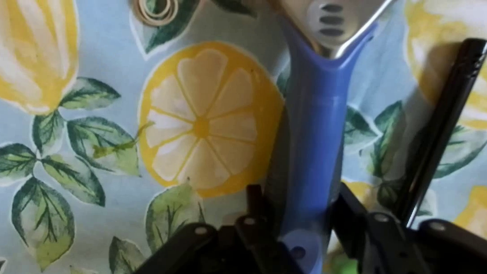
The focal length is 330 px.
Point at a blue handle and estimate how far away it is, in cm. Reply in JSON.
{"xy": [317, 92], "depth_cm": 12.5}
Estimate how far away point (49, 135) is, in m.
0.17
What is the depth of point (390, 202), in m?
0.18
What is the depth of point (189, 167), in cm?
17.1
